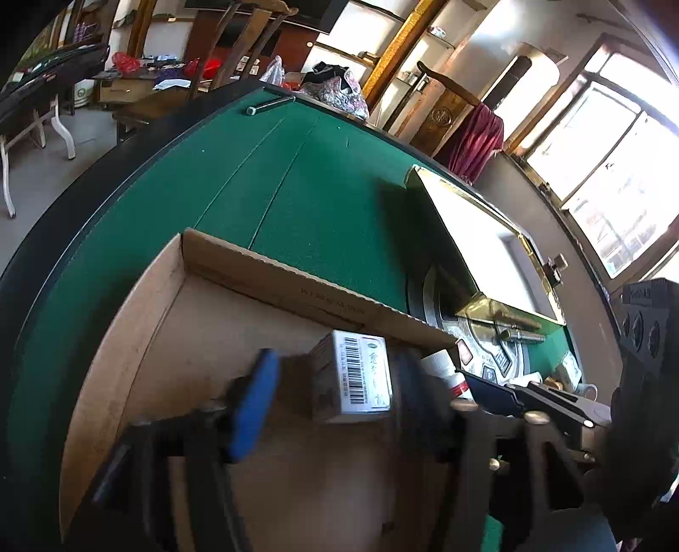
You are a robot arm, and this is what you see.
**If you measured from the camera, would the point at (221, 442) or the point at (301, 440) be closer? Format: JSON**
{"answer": "point at (221, 442)"}

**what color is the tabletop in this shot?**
Green, with a dark edge

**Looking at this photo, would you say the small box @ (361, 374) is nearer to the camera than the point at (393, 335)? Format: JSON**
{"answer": true}

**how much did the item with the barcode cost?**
Can't tell from the photo

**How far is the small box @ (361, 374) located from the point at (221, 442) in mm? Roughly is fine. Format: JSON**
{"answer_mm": 78}

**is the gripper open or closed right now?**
Looks open

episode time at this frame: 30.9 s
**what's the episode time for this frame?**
30.9 s

